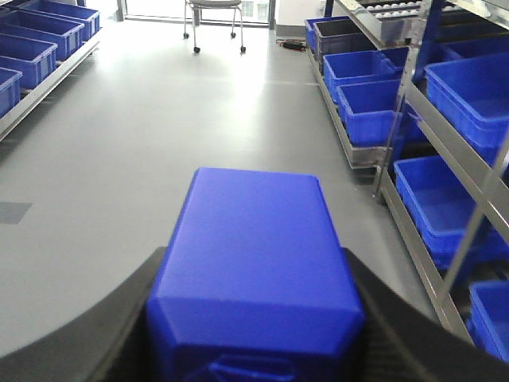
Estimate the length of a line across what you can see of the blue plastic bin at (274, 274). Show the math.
True span: about 4.6 cm
Edge pixels: (157, 274), (350, 274)
Span in pixels = 350 - 157 = 193 px
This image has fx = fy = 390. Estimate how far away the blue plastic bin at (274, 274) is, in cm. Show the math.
Distance = focal length * true span / span in pixels = 390 * 4.6 / 193 = 9.3 cm
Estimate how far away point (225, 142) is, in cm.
224.1
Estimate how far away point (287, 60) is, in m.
3.502
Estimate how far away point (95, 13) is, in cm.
306.3
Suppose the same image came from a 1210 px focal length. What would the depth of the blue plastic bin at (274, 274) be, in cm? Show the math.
Distance = focal length * true span / span in pixels = 1210 * 4.6 / 193 = 28.8 cm
